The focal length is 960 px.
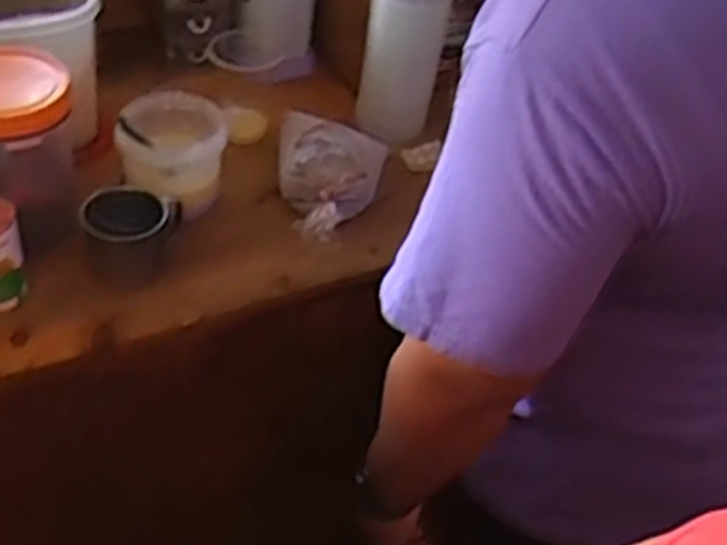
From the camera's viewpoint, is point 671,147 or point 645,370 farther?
point 645,370

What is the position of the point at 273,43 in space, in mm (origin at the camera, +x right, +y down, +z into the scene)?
(-127, -319, 1349)

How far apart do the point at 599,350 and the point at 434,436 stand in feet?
0.51

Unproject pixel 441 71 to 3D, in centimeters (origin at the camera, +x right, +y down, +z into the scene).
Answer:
(10.4, -27.0, 130.7)

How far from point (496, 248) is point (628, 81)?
0.13 meters

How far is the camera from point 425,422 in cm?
79.1

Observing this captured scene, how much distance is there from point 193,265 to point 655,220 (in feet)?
1.89

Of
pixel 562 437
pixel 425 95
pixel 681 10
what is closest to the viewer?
pixel 681 10

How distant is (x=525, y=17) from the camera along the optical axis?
21.76 inches

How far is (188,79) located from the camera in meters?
1.28

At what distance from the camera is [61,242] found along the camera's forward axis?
0.98 m

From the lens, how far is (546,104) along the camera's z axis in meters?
0.55

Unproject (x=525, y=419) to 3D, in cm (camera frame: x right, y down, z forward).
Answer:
(14.3, 13.1, 86.4)

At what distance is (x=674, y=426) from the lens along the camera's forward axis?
804 millimetres

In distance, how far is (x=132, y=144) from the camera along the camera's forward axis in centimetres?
104.5

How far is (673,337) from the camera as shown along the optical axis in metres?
0.74

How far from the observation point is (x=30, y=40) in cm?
102.7

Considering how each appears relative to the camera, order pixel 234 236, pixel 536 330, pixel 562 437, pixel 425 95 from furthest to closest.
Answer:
pixel 425 95 > pixel 234 236 > pixel 562 437 > pixel 536 330

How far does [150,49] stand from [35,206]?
39.8cm

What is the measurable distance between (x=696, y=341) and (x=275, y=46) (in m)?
0.80

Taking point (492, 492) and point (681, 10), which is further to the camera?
point (492, 492)

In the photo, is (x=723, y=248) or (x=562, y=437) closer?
(x=723, y=248)

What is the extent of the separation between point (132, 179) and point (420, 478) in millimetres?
461
